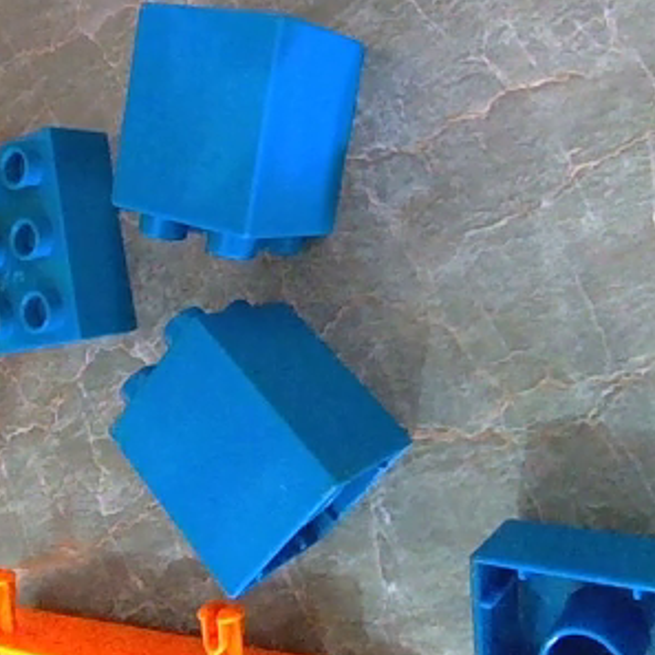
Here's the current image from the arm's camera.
width of the studded blue brick seen at x=239, y=117? 4.3 cm
